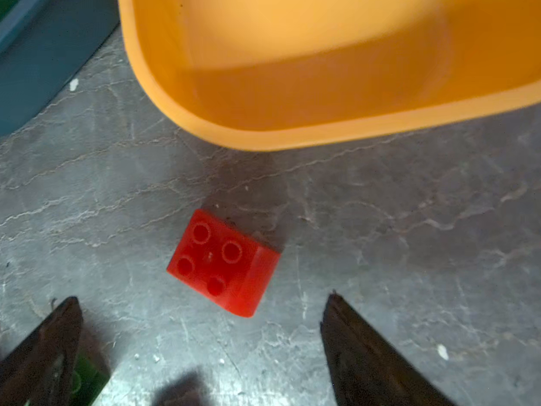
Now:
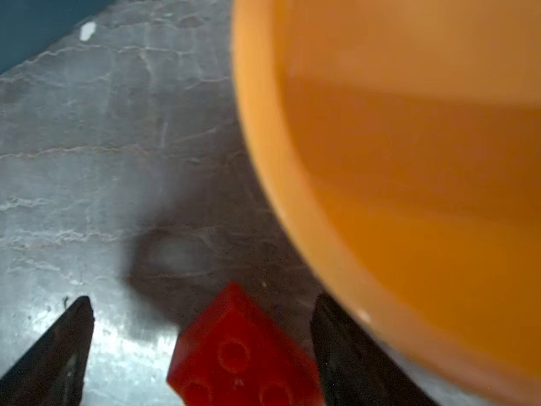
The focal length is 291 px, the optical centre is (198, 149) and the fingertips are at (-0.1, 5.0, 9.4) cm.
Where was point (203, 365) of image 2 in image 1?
[184, 247]
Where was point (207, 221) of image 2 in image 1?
[172, 176]
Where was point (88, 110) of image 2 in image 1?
[83, 131]
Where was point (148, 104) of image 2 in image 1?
[119, 116]
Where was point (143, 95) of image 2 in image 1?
[115, 111]
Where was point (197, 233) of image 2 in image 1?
[167, 186]
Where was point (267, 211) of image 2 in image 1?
[206, 158]
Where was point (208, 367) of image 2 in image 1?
[188, 247]
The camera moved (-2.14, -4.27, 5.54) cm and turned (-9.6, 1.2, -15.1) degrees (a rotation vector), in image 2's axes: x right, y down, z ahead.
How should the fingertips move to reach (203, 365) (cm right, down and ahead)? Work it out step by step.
In image 1: (184, 247)
Lens distortion: small
Corrected for the turn = (184, 247) rotated by (9.6, -1.2, 15.1) degrees = (161, 188)
Parallax in y = 188 - 365 = -177 px
Pixels from centre = 188 - 149 = 39 px
Depth = (focal length * move down - pixels from centre * move ahead) / parallax = (291 * (-4.27) - 39 * 5.54) / (-177) = (-1242.57 - 216.06) / (-177) = -1458.63 / (-177) = 8.2 cm
Right of the camera ≈ 0.2 cm
Down from the camera ≈ 5.7 cm
From the fingertips = (right, down, depth) - fingertips = (0.2, 5.7, 8.2) - (-0.1, 5.0, 9.4) = (0.3, 0.7, -1.2) cm
Would the fingertips close on that exact spot? yes
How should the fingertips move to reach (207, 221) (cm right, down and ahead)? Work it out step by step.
In image 1: (172, 176)
Lens distortion: small
Corrected for the turn = (172, 176) rotated by (9.6, -1.2, 15.1) degrees = (166, 119)
Parallax in y = 119 - 221 = -102 px
Pixels from centre = 119 - 149 = -30 px
Depth = (focal length * move down - pixels from centre * move ahead) / parallax = (291 * (-4.27) - (-30) * 5.54) / (-102) = (-1242.57 - (-166.2)) / (-102) = -1076.37 / (-102) = 10.6 cm
Right of the camera ≈ 0.3 cm
Down from the camera ≈ 2.4 cm
From the fingertips = (right, down, depth) - fingertips = (0.3, 2.4, 10.6) - (-0.1, 5.0, 9.4) = (0.4, -2.6, 1.2) cm
Would the fingertips close on that exact spot? no
